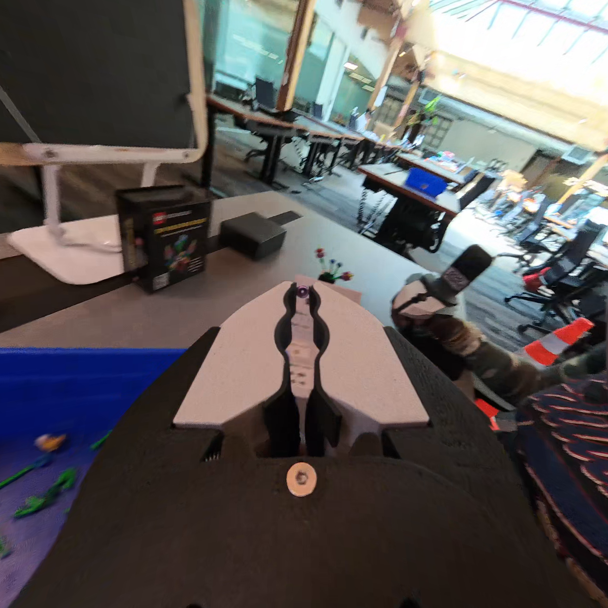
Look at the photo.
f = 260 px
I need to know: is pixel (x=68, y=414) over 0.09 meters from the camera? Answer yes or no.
Yes

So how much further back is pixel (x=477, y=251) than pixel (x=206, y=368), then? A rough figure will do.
~0.32 meters

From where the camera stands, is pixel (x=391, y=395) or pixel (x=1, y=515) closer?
Pixel (x=391, y=395)

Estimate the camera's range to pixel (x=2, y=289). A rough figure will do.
~0.32 meters

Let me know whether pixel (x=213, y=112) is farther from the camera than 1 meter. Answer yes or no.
Yes

